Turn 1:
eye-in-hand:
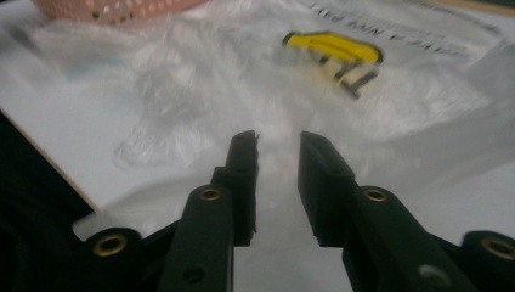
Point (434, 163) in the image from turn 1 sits 19.6 cm from the camera.
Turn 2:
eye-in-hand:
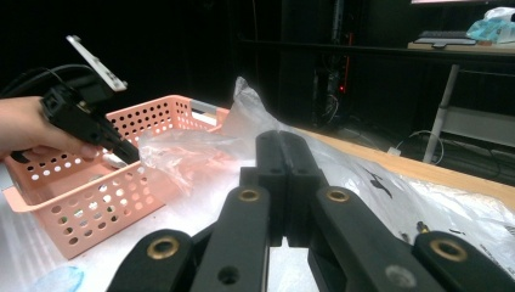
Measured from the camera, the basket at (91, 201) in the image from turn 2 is 28.4 cm away.
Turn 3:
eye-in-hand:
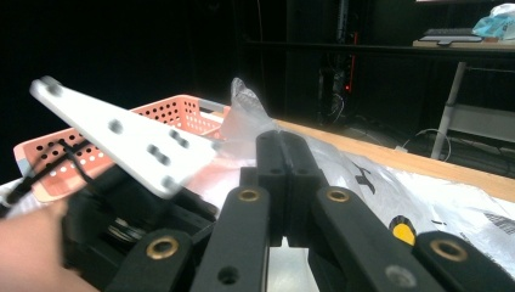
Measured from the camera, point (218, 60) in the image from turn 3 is 150.2 cm away.
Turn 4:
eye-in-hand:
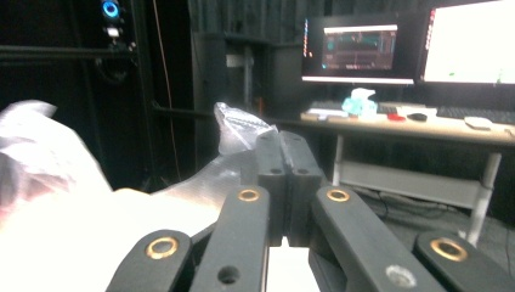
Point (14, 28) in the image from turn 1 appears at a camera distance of 38.5 cm.
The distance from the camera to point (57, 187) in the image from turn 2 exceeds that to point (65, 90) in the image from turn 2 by 10.2 cm.
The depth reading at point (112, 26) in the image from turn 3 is 108.6 cm.
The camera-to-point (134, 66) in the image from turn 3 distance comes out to 120.6 cm.
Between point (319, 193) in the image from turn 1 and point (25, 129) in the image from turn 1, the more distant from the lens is point (25, 129) in the image from turn 1.
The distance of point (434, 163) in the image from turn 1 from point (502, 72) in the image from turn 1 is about 14.2 cm.
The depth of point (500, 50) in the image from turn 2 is 82.8 cm.
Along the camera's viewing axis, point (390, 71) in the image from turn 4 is 139.7 cm out.
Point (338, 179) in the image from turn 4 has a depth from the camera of 165.5 cm.
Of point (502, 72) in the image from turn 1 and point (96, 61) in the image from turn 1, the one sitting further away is point (96, 61) in the image from turn 1.
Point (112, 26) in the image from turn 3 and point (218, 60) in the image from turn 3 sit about 56.2 cm from each other.
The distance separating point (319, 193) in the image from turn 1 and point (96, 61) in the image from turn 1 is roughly 35.3 cm.
